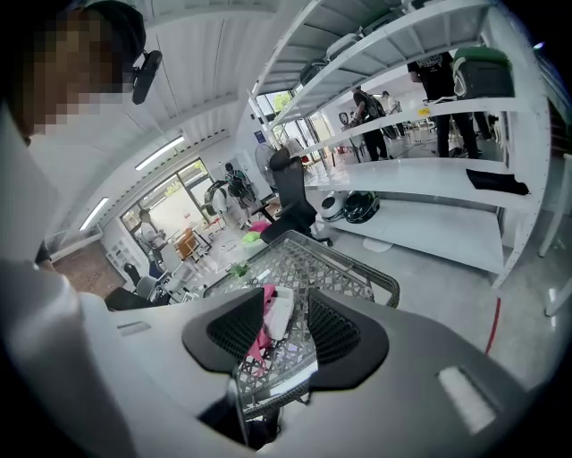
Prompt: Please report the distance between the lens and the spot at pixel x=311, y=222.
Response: 128.5 cm

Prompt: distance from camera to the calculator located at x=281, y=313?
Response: 34.1 cm

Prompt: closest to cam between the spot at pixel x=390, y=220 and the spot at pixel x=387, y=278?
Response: The spot at pixel x=387, y=278

